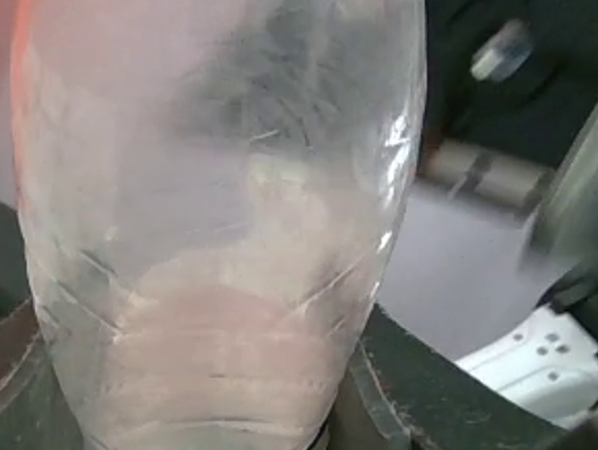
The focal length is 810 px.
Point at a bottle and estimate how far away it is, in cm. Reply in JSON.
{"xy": [221, 48], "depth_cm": 8.0}
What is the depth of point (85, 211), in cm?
9.1
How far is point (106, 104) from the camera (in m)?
0.083
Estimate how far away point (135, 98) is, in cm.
8.2
